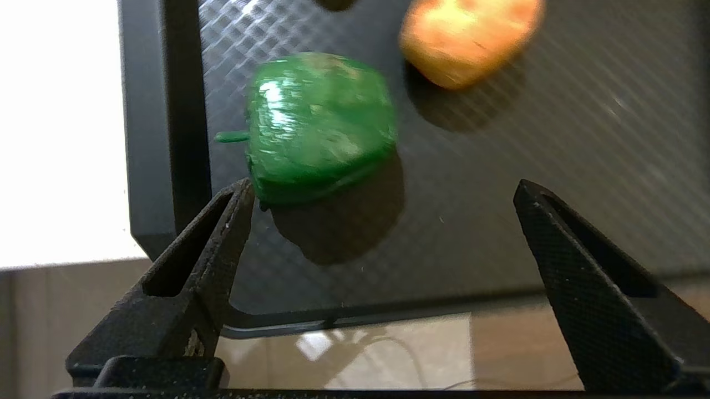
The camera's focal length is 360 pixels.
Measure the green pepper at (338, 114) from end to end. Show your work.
Real size ≈ 7.5 cm
Edges: (248, 145), (389, 98)
Size in the image = √((389 - 248)² + (145 - 98)²) = 149 px
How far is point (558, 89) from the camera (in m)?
0.245
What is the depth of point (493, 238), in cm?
24.2
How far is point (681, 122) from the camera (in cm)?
25.1
